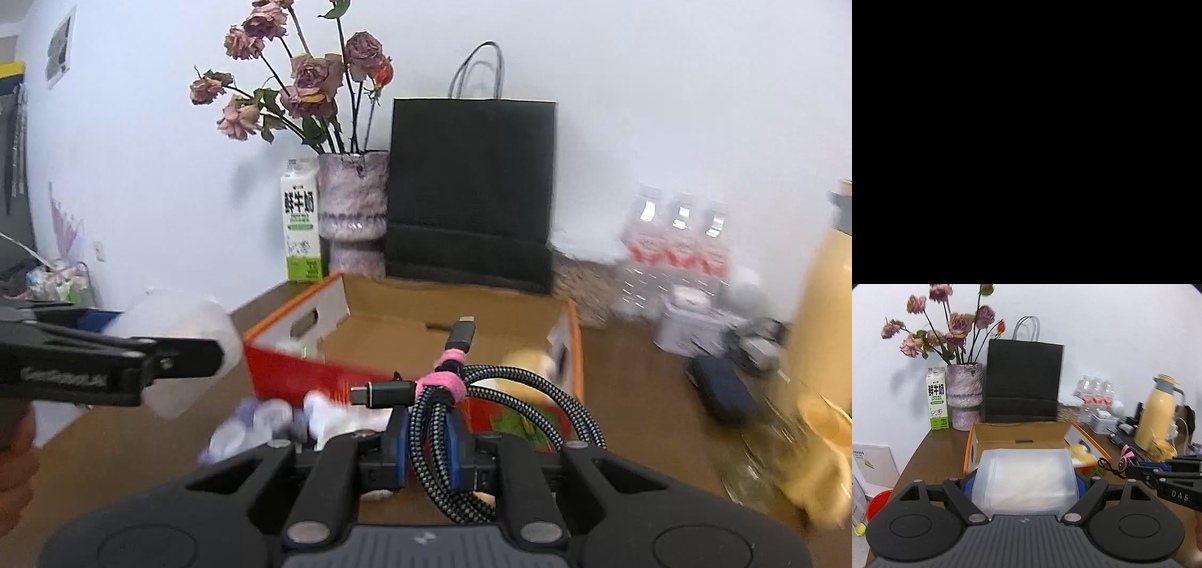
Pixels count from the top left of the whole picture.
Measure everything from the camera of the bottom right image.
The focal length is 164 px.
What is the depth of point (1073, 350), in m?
0.587
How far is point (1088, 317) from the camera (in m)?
0.525
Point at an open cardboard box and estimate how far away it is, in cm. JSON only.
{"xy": [1020, 435], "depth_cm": 50.9}
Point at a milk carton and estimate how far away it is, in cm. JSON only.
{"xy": [937, 397], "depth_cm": 50.3}
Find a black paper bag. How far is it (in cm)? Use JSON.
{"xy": [1024, 382], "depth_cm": 51.8}
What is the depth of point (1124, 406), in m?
0.737
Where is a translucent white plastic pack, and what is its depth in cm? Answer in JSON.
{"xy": [1025, 478], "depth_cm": 11.7}
